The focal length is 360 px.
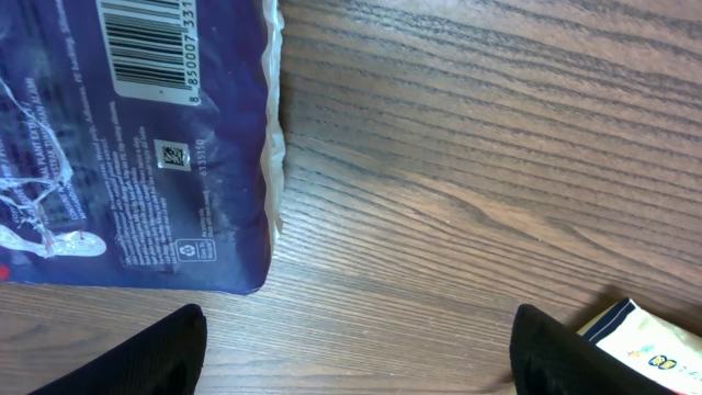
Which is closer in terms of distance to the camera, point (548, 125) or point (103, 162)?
point (103, 162)

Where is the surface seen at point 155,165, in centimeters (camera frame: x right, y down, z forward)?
(-5.1, -0.8, 9.1)

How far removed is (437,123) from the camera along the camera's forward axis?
154mm

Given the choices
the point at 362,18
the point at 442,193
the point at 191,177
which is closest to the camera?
the point at 191,177

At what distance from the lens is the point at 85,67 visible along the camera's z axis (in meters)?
0.076

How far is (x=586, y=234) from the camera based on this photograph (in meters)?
0.199

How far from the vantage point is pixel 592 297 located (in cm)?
23.4

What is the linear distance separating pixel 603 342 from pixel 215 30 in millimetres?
279

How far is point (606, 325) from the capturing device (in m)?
0.231

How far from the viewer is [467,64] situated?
5.54 inches

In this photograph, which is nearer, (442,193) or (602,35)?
(602,35)

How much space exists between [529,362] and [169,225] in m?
0.102

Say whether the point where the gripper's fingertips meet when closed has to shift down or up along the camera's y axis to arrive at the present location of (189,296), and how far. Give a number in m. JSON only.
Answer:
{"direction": "down", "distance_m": 0.023}

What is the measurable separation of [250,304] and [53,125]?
0.152 metres

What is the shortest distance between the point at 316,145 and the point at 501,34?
0.280 feet

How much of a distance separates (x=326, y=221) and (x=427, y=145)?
0.202ft

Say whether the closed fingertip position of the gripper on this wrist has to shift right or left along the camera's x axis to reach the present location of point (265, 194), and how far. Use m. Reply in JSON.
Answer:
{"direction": "left", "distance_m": 0.028}

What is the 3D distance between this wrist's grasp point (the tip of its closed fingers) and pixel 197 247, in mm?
52

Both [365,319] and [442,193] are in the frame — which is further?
[365,319]

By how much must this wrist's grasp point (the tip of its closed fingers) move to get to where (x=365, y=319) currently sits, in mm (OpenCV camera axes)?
(9, 44, 132)

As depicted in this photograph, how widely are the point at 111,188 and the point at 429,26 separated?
117 mm

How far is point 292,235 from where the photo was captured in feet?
0.601

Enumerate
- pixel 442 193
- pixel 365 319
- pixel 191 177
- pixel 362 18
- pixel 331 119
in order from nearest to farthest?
1. pixel 191 177
2. pixel 362 18
3. pixel 331 119
4. pixel 442 193
5. pixel 365 319

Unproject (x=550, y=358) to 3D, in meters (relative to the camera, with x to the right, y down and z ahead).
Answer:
(0.043, 0.035, 0.077)

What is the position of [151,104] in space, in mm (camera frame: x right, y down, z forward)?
(-47, -22, 82)

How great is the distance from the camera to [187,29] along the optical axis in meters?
0.074

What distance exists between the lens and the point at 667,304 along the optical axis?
245 millimetres
